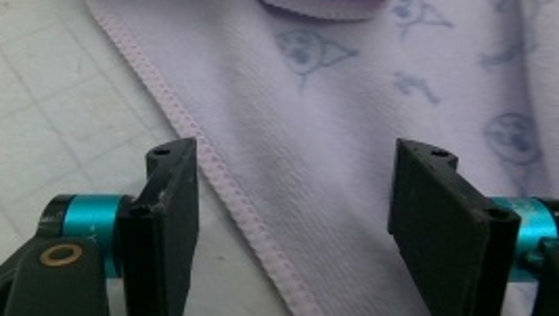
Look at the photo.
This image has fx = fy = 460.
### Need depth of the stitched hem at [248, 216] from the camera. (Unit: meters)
0.112 meters

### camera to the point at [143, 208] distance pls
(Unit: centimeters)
6.9 centimeters

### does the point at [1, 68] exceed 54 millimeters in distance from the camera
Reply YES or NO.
YES

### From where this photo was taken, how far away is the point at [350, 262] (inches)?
4.1 inches

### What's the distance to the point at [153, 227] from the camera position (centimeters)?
6.7 centimeters

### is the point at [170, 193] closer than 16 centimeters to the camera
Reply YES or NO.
YES

